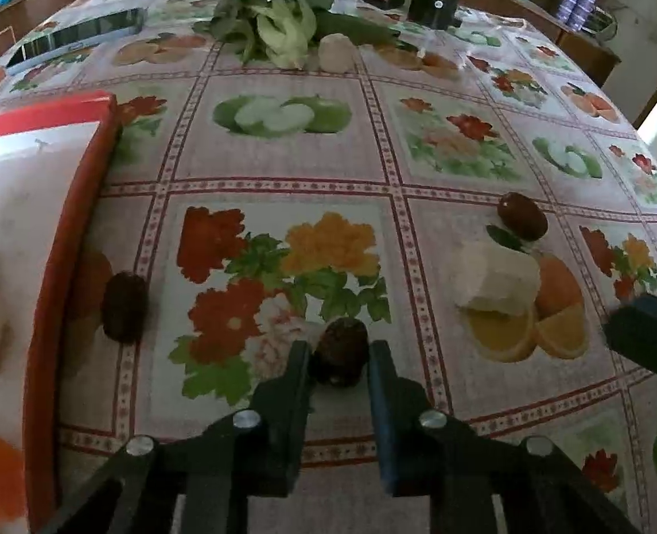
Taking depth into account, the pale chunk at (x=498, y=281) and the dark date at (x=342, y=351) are 7.2 centimeters apart.
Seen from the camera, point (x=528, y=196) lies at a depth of 20.1 centimeters.
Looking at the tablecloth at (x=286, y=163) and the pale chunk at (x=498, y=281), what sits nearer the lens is the pale chunk.
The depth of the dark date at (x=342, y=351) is 11.6 centimeters.
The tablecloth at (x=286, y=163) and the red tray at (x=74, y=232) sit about 11.2 centimeters from each other.
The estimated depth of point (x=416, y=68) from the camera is 27.1 centimeters.
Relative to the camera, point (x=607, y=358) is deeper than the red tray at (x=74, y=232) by 2.8 centimeters.
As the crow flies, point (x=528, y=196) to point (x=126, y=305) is 23.1 centimeters.
